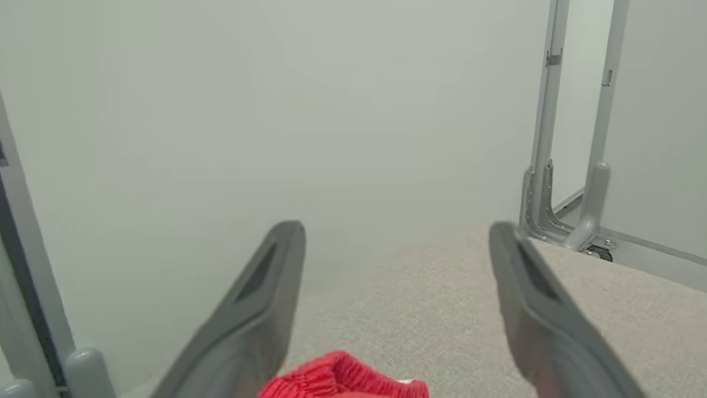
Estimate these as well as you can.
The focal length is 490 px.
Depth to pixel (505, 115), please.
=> It's 98.1 cm away.
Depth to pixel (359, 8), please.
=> It's 67.2 cm away.
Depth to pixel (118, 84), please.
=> It's 51.6 cm away.
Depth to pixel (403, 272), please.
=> It's 43.1 cm away.
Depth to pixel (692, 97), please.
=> It's 75.9 cm away.
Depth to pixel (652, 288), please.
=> It's 38.9 cm away.
